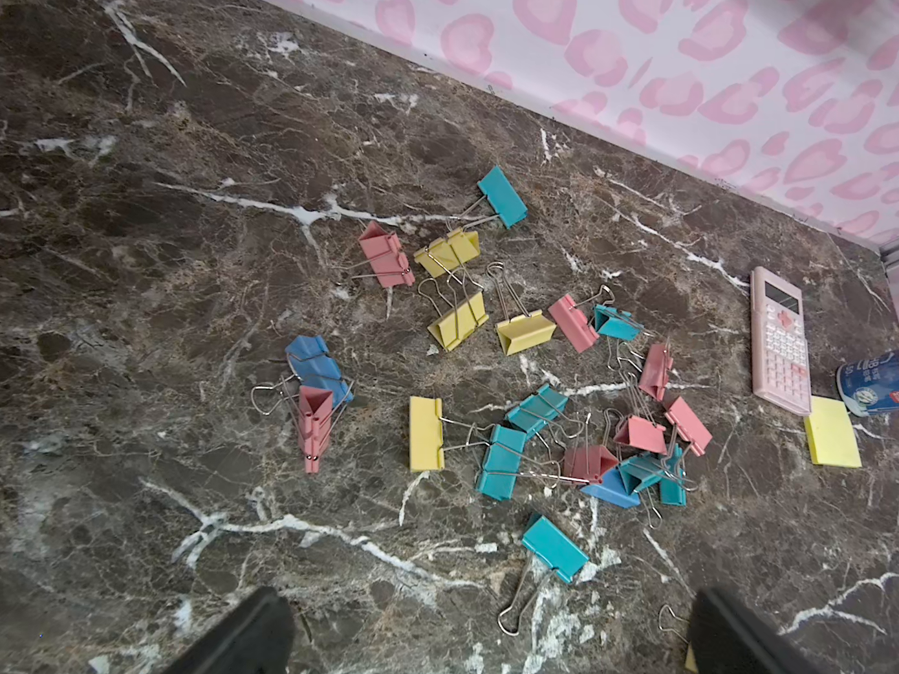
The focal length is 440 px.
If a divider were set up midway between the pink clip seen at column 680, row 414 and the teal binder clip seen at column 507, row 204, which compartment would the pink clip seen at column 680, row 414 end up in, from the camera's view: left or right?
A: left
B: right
B: right

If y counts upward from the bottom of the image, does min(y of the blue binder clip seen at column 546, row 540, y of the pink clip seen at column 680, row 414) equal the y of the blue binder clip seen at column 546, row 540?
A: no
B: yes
B: yes

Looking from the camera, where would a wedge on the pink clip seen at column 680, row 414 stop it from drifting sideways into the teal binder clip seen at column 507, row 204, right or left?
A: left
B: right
A: left

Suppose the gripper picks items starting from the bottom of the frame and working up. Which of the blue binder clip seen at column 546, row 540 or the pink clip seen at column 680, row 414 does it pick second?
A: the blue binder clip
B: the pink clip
B: the pink clip

